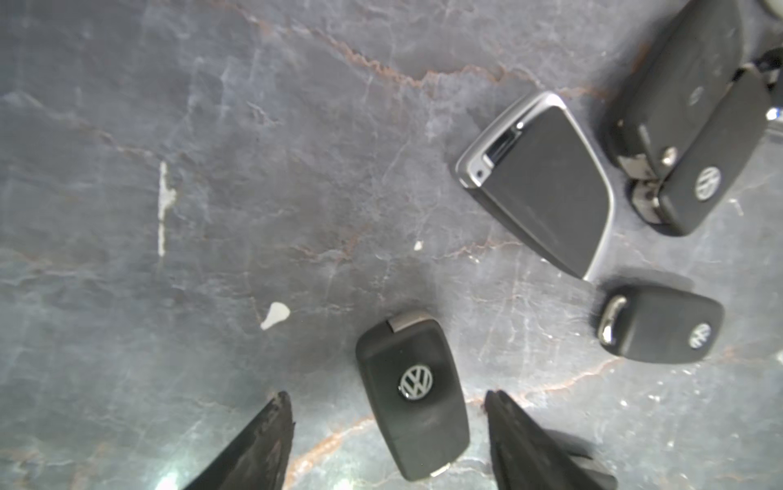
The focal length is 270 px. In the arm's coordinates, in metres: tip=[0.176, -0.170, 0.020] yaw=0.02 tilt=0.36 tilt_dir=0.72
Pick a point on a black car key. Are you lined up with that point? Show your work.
Black car key: at (403, 354)
Going straight down, the gripper lands at: (387, 400)
Offset right in the picture ≈ 0.006 m
Offset up in the picture ≈ 0.016 m
Picture right, in the arm's axes = (cos(yaw), sin(yaw)) = (cos(0.02), sin(0.02)) = (1.000, 0.020)
Picture up, in the arm's axes = (-sin(yaw), cos(yaw)) = (-0.020, 1.000)
Move = offset right × picture right + offset up × picture up = 0.006 × (1.000, 0.020) + 0.016 × (-0.020, 1.000) = (0.006, 0.016) m
Target = tip + move = (0.176, -0.170) + (0.006, 0.016) = (0.182, -0.154) m
Distance to move = √(0.006² + 0.016²) = 0.017 m
Lined up (within 0.02 m)? 0.017 < 0.02, so yes
